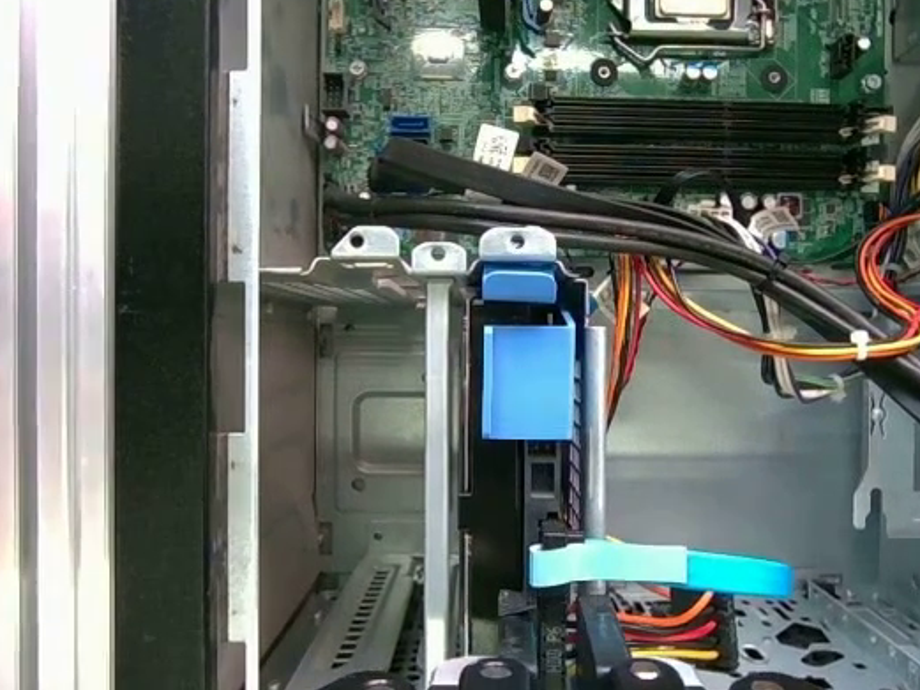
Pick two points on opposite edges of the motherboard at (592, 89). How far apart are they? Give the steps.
Real size ≈ 24.3 cm
Edges: (322, 89), (885, 89)
Size in the image = 885 − 322 = 563 px
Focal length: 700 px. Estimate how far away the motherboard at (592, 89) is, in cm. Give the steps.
Distance from the camera = focal length × real size / size in the image = 700 × 24.3 / 563 = 30.2 cm
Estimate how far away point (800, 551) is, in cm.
32.0
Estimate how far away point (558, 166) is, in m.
0.239
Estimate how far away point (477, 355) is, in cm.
16.4
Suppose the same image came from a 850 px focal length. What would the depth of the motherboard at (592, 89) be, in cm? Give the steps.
Distance from the camera = focal length × real size / size in the image = 850 × 24.3 / 563 = 36.7 cm
